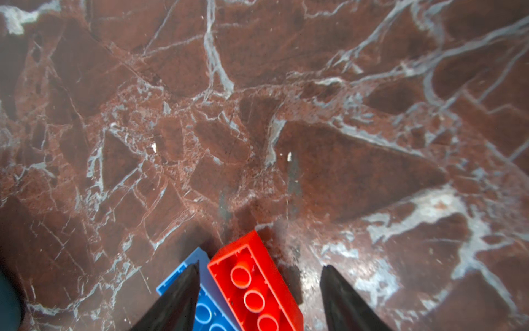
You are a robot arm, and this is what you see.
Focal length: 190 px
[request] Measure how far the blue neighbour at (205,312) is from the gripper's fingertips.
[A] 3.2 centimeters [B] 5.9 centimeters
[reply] B
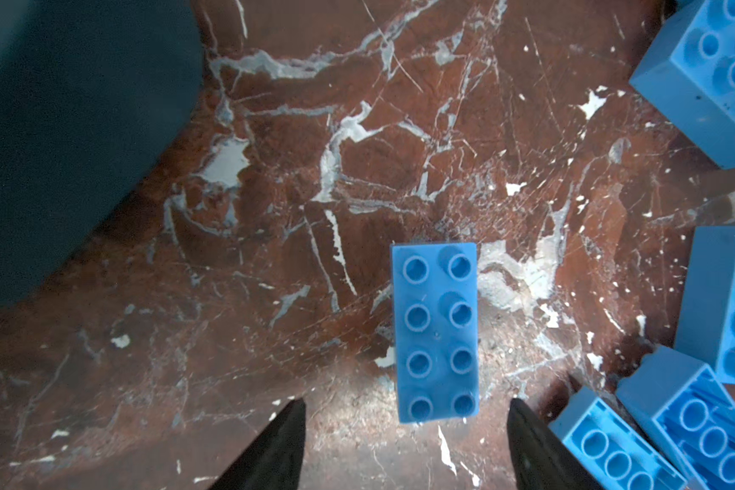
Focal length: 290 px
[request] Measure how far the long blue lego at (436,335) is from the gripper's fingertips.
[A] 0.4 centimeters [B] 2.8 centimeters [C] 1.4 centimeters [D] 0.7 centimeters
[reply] B
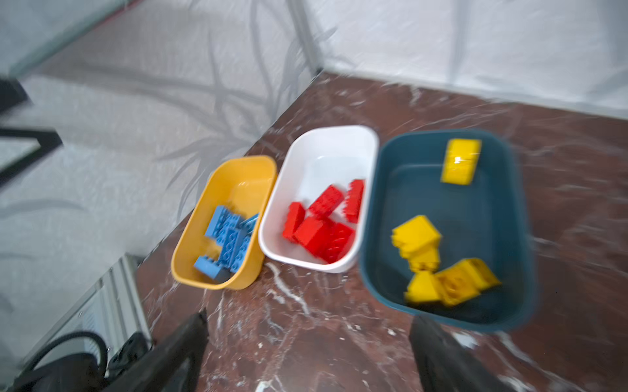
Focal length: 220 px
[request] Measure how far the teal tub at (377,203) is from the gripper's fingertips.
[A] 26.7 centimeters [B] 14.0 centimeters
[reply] A
